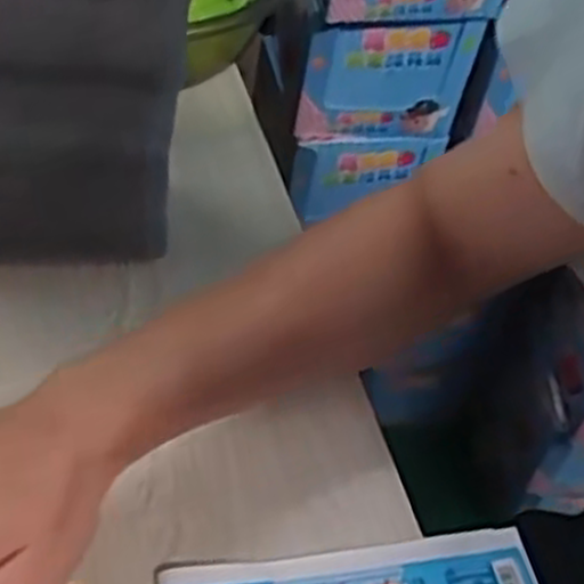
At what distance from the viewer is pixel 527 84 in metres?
0.37

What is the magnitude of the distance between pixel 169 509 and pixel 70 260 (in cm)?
17.1

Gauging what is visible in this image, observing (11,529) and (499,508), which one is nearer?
(11,529)

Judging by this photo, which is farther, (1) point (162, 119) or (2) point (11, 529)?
(1) point (162, 119)

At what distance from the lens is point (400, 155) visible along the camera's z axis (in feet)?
2.85

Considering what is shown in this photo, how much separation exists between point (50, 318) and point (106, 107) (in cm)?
13.1

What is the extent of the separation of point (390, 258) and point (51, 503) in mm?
183

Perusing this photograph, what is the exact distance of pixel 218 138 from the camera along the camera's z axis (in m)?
0.62

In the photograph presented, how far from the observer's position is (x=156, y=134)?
1.537ft

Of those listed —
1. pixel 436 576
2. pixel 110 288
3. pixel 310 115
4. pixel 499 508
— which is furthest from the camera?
pixel 499 508

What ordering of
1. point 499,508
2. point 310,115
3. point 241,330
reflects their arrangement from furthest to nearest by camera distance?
point 499,508 → point 310,115 → point 241,330

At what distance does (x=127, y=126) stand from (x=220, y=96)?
0.20 m

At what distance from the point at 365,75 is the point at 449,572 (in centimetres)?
47.1

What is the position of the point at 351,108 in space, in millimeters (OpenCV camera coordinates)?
(53, -163, 813)

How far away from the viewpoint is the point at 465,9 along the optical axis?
75.2 cm

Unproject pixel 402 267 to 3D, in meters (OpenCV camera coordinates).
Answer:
(0.050, -0.011, 0.423)

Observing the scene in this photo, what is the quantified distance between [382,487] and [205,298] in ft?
0.45

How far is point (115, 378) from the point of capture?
1.236 feet

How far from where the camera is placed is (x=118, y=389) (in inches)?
14.65

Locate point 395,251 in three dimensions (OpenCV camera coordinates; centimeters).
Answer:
(4.7, -1.9, 42.0)

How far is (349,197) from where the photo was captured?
88.8cm

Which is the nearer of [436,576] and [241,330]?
[241,330]

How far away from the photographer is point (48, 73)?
0.43 metres
